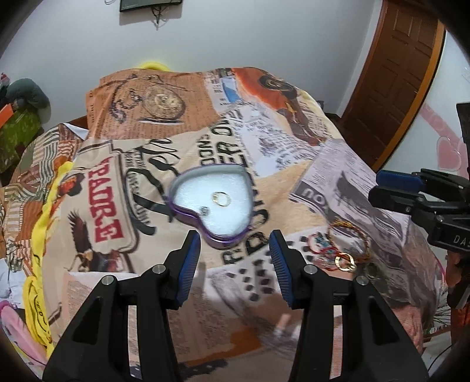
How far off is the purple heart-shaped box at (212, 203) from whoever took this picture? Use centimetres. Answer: 20.6 centimetres.
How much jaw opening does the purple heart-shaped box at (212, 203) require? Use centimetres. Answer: 9.5 centimetres.
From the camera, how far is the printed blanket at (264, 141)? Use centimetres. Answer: 31.1 centimetres.
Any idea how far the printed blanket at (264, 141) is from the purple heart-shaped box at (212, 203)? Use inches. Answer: 6.5 inches.
